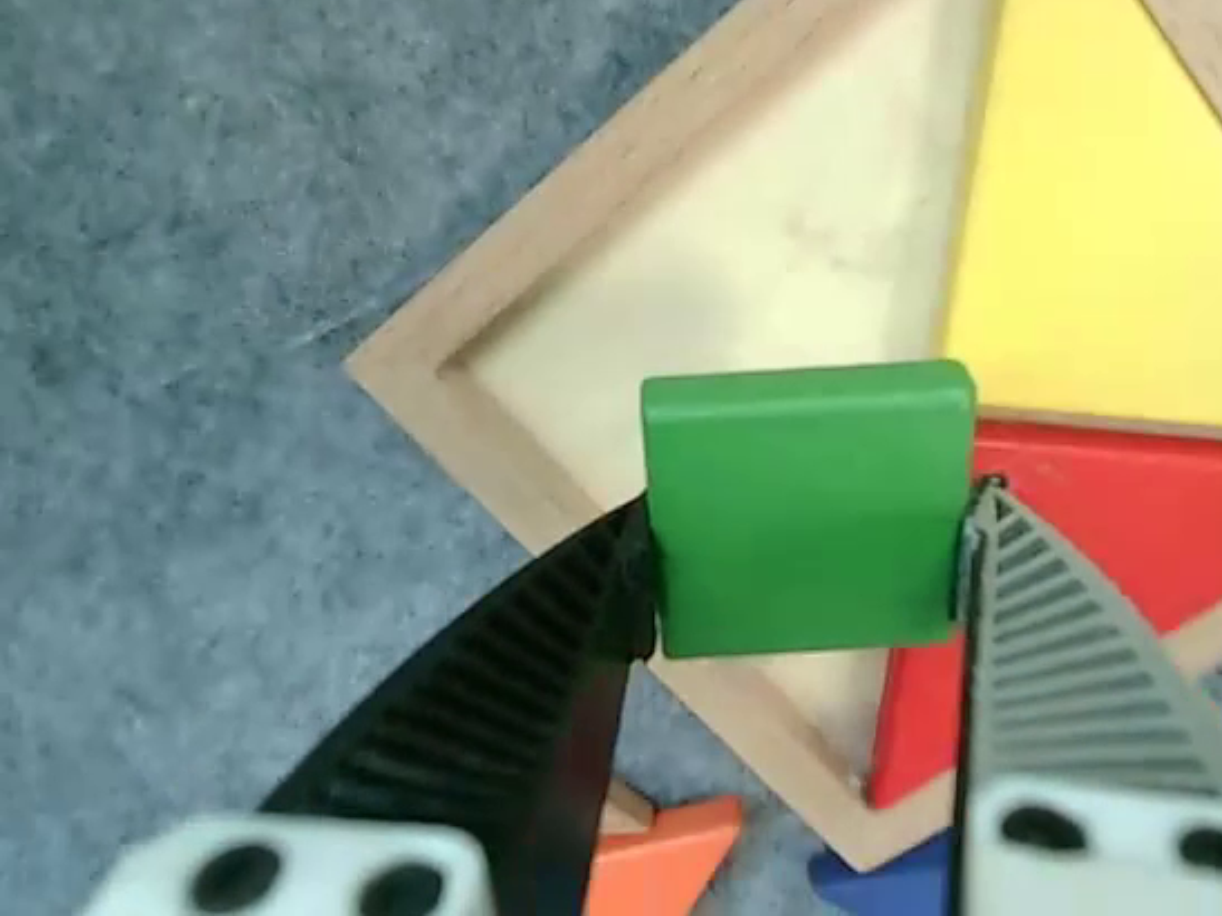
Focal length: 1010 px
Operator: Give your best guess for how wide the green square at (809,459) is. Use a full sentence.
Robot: The green square at (809,459) measures 3.7 centimeters across.
